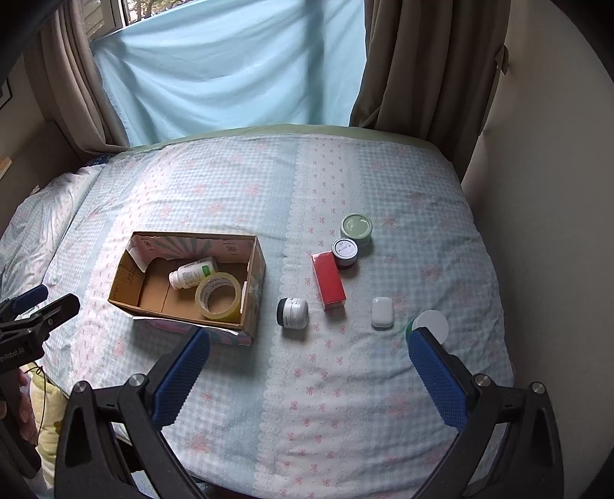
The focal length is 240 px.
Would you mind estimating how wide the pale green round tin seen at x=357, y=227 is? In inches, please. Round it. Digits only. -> 3
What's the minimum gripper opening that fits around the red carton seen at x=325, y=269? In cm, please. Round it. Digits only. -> 4
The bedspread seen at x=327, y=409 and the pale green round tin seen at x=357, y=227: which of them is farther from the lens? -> pale green round tin
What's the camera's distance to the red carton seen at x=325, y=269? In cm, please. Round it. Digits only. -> 45
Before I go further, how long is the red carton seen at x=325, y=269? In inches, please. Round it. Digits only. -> 4
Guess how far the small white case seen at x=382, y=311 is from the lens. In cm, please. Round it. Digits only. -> 42
